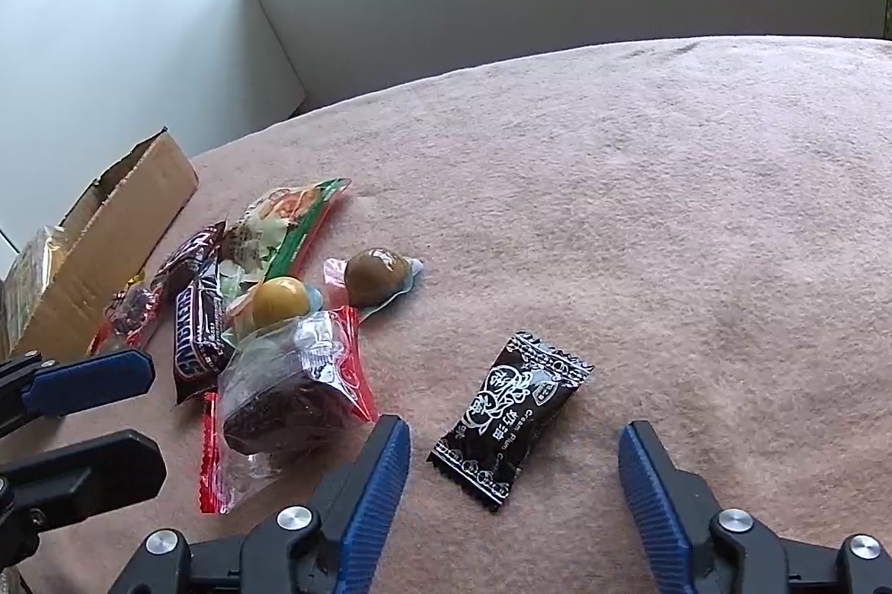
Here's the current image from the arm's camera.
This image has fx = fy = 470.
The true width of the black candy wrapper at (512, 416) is 0.02 metres.
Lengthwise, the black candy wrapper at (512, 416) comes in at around 0.05 metres.
